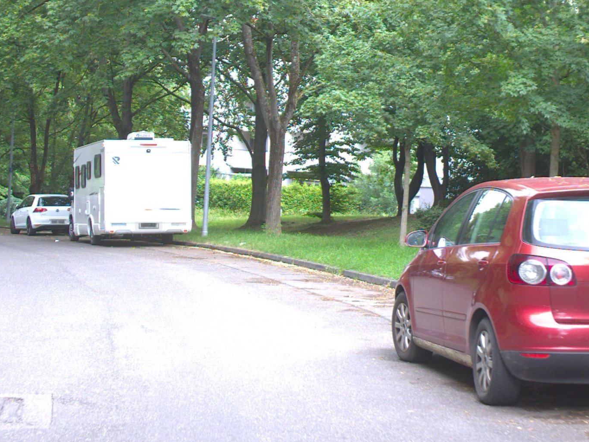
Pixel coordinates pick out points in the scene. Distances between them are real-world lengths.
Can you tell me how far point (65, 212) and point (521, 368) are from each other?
141 ft

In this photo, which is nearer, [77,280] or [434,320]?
[434,320]

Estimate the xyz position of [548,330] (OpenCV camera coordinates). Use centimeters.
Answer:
(163, 70, 954)

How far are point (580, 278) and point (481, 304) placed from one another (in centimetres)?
92

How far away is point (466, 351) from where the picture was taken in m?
10.9

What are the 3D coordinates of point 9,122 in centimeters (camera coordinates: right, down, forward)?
(-1184, -405, 6149)

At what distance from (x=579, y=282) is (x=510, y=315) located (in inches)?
22.3

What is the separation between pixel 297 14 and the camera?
3427 cm

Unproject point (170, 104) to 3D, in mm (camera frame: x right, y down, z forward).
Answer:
(-5330, -4970, 63874)

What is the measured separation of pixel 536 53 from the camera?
21.4m

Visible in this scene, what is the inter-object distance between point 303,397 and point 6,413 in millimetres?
2123

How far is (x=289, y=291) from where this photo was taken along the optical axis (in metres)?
21.3

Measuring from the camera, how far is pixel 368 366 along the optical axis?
12.3 meters

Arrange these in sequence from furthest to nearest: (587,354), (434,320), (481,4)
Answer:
(481,4), (434,320), (587,354)

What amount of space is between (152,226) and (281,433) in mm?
29715

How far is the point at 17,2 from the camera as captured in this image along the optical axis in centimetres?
4784

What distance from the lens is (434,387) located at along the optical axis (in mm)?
11067

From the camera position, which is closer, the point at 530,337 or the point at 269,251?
the point at 530,337

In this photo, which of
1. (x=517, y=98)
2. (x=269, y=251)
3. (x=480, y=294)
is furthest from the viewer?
(x=269, y=251)

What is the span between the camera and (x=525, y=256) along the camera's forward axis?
9.80 m

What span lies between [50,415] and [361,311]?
29.5 feet

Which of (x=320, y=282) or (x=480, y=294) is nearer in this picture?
(x=480, y=294)

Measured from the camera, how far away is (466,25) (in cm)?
2275
